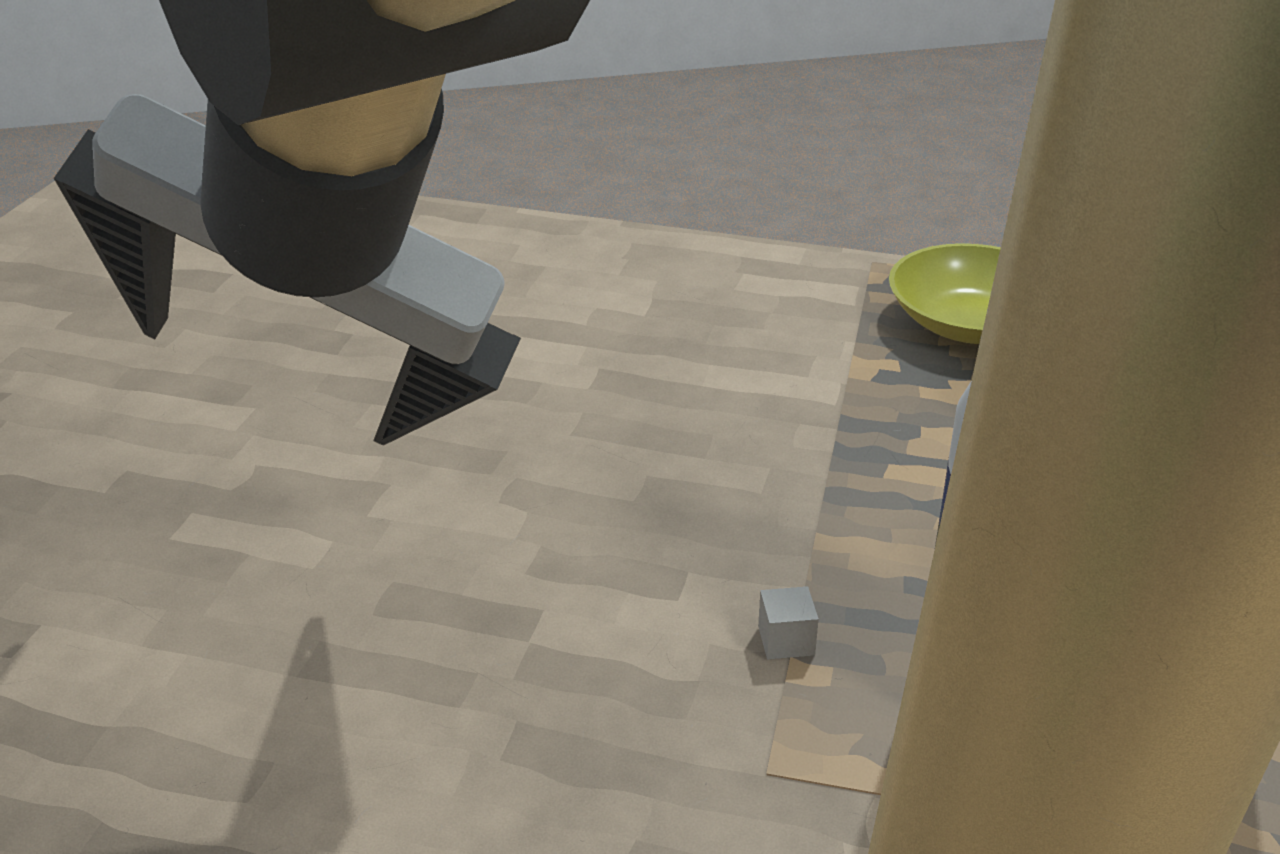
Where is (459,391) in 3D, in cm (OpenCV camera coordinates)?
(-7.0, -1.4, 54.1)

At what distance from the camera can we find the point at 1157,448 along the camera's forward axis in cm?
18.6

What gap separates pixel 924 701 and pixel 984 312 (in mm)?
620

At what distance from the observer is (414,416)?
576 mm

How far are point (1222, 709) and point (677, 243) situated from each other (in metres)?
0.732

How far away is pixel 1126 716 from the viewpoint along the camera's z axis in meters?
0.214

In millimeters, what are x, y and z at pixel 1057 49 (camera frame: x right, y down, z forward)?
(54, -49, 183)

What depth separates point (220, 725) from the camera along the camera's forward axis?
57.3 centimetres

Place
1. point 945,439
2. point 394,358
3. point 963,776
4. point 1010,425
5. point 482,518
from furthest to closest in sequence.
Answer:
point 394,358
point 945,439
point 482,518
point 963,776
point 1010,425

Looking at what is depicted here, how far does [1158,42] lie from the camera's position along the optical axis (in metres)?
0.161

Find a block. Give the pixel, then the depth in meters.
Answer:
(788, 622), 0.591 meters

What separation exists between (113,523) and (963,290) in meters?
0.505

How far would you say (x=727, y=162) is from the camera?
9.286 ft

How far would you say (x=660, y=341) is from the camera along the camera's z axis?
2.693 feet

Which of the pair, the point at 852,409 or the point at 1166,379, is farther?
the point at 852,409

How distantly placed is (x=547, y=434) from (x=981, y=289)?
29.6 cm

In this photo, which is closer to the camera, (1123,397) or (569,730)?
(1123,397)

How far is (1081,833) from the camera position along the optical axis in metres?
0.232
